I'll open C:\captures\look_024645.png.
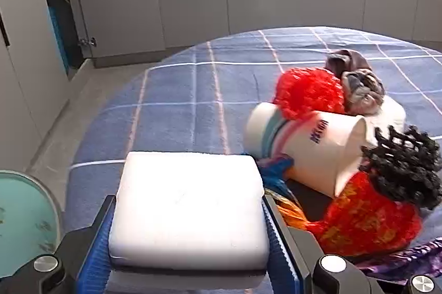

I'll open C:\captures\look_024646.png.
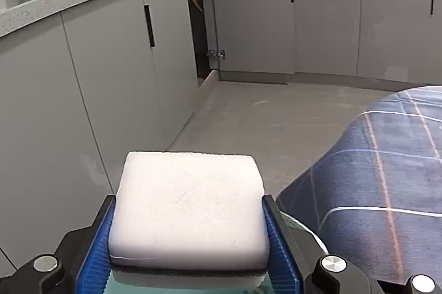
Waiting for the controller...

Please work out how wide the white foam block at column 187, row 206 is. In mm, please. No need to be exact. That'd be about 52mm.
